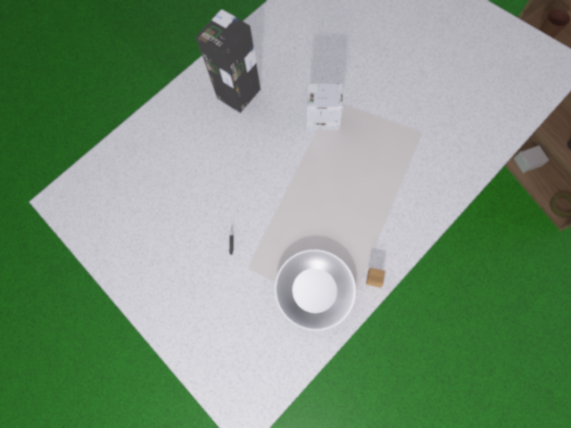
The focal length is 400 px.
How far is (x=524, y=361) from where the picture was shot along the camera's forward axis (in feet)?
5.178

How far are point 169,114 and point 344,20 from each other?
487 millimetres

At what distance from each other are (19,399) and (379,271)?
1.665 metres

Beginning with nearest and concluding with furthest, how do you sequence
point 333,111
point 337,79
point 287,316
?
point 287,316
point 333,111
point 337,79

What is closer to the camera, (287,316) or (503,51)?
(287,316)

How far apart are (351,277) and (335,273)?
33mm

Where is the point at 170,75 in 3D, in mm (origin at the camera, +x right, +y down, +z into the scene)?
(-607, -734, 2093)

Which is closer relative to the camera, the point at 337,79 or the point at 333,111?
the point at 333,111

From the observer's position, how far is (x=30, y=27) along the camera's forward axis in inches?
88.57

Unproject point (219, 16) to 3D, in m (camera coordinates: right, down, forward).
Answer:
(-0.125, -0.375, 0.755)

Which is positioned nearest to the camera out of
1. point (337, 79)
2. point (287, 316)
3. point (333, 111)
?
point (287, 316)

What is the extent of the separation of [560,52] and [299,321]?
0.842 meters

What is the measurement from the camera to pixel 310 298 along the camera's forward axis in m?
0.768

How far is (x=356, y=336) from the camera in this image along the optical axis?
1.632m

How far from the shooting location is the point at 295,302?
76.6 cm

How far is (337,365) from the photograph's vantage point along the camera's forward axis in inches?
63.01

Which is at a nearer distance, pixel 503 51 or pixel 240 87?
pixel 240 87

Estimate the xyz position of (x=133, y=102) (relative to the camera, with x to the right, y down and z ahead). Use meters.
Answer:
(-0.790, -0.577, 2.048)

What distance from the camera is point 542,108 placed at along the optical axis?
0.882 meters

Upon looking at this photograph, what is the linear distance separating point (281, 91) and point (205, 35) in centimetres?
23.7

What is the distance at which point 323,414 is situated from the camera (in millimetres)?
1546

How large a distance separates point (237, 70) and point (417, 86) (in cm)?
41.1

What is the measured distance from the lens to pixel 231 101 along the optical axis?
0.887 meters
